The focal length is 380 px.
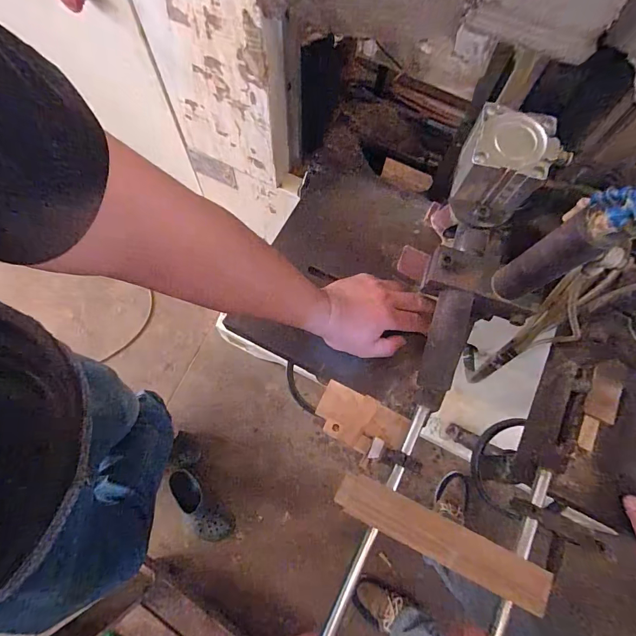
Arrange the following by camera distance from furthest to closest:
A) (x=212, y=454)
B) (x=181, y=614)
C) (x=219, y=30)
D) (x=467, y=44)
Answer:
(x=467, y=44) → (x=212, y=454) → (x=181, y=614) → (x=219, y=30)

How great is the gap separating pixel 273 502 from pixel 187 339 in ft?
2.118

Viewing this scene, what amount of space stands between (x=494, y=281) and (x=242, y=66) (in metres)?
0.415

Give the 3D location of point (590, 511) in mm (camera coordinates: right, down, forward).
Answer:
(332, 236, 451)

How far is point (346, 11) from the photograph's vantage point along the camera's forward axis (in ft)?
1.506

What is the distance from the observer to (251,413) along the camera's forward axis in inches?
51.42

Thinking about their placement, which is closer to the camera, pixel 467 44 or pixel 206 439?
pixel 206 439

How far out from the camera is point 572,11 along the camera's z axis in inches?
13.58

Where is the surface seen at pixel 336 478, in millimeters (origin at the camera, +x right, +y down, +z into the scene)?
(62, 530, 1216)

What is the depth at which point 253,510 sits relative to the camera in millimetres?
1180

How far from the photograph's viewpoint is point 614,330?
40.2cm

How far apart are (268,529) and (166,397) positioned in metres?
0.568

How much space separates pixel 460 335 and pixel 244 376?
1039mm

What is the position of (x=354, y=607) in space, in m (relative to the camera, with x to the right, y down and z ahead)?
(0.108, 0.861, 1.082)

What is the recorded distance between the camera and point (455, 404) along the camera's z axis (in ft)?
3.628

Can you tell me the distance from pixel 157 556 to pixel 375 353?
3.525ft

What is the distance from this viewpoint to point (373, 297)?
0.467m

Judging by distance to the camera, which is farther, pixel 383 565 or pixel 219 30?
pixel 383 565

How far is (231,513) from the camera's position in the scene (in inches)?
46.17

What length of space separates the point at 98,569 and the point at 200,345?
83.0 cm

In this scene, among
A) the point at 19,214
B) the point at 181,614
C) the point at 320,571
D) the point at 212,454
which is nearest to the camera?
the point at 19,214

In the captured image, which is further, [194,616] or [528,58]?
[194,616]

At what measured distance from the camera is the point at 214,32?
0.478m
